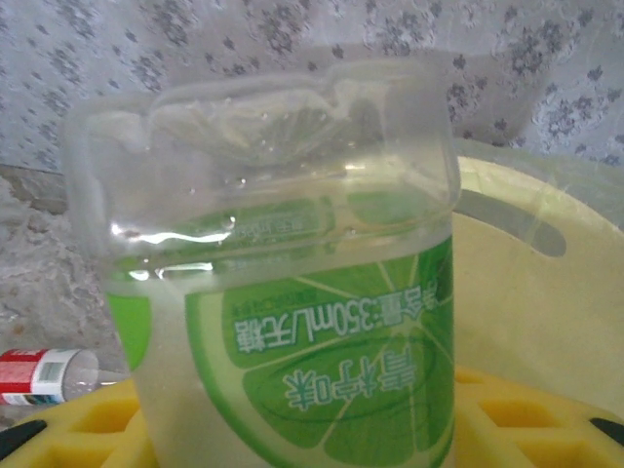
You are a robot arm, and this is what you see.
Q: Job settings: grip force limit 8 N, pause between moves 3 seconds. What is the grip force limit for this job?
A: The grip force limit is 8 N.
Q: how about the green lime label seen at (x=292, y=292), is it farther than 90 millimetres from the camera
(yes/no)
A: no
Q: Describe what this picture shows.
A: A yellow gripper holds an upside-down clear plastic bottle with a green citrus label, with a pale yellow object, a red-labelled bottle and a floral-patterned backdrop behind it.
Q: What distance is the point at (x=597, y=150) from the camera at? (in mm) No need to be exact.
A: about 397 millimetres
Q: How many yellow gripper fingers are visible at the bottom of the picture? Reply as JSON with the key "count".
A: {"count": 2}
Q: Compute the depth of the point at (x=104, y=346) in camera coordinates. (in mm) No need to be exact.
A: about 503 millimetres
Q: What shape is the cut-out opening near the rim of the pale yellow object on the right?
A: An elongated, rounded slot
